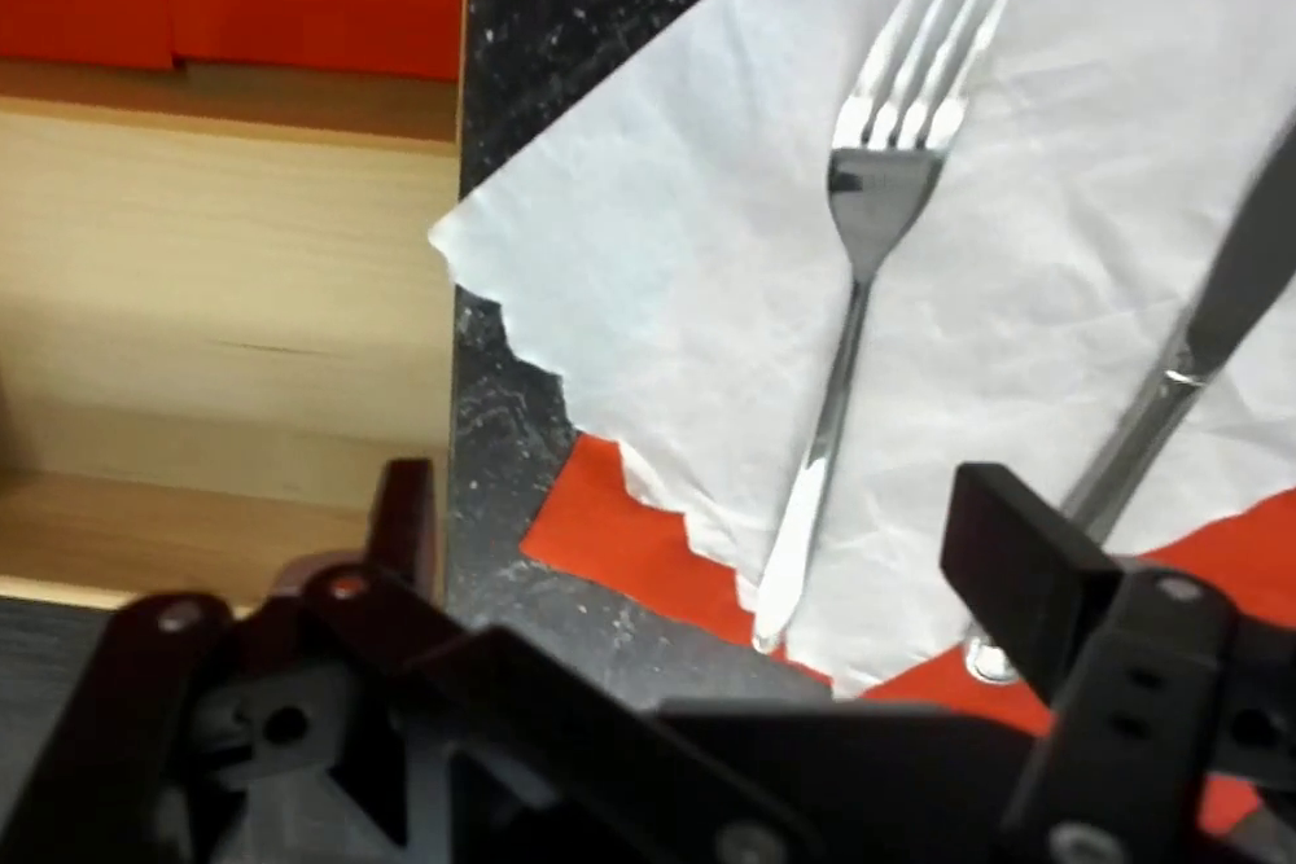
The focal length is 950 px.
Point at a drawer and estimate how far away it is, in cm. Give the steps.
Position in the image: (99, 263)
Opposite edges: (51, 598), (69, 66)
Size in the image = √((69 − 51)² + (598 − 66)²) = 532 px
True size ≈ 22.7 cm
Distance = focal length × true size / size in the image = 950 × 22.7 / 532 = 40.5 cm
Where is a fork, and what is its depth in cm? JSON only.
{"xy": [900, 121], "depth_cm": 22.2}
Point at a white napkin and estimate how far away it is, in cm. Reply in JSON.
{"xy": [646, 237], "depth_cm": 24.1}
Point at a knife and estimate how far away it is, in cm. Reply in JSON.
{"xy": [1291, 201], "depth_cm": 22.0}
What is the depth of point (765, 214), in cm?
23.5
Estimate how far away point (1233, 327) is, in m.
0.234
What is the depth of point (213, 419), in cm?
46.8
